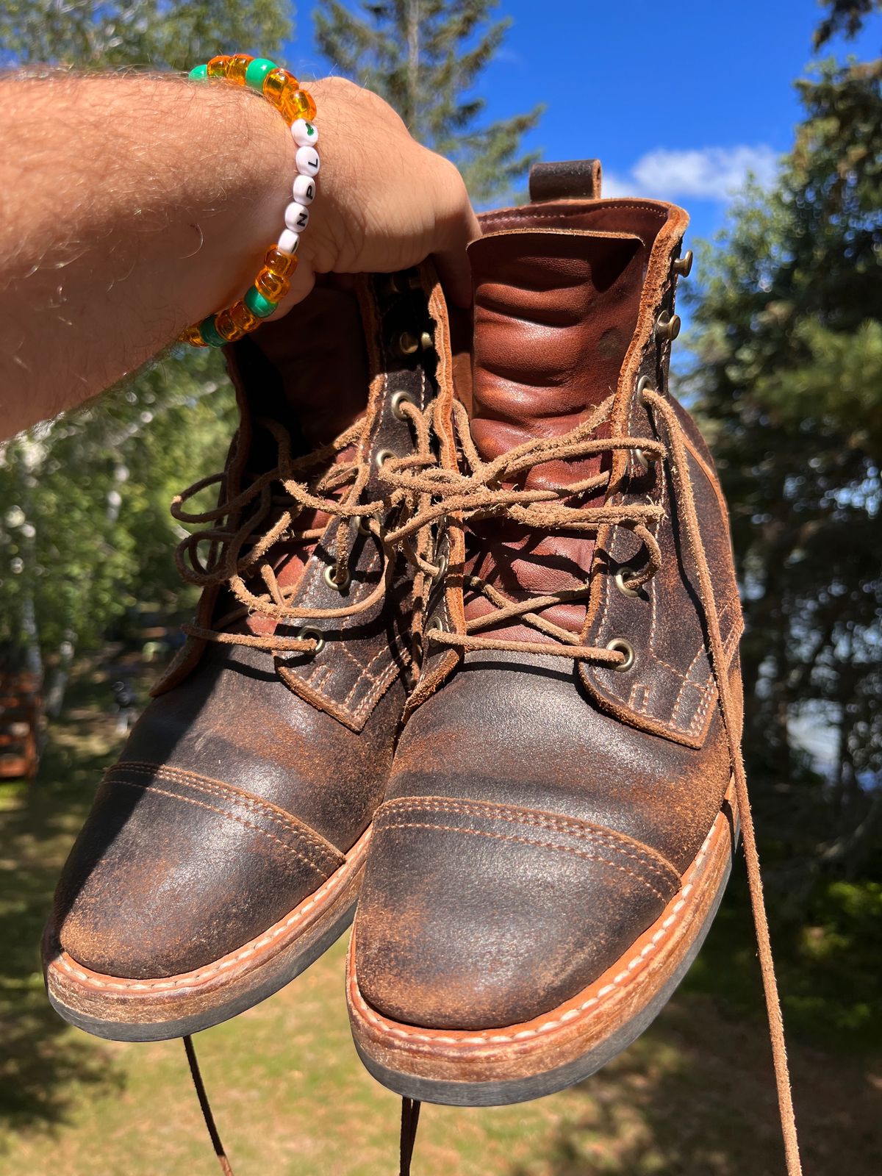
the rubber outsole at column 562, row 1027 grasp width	88 mm
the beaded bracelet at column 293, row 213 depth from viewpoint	323 mm
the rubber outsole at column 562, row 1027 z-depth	296 mm
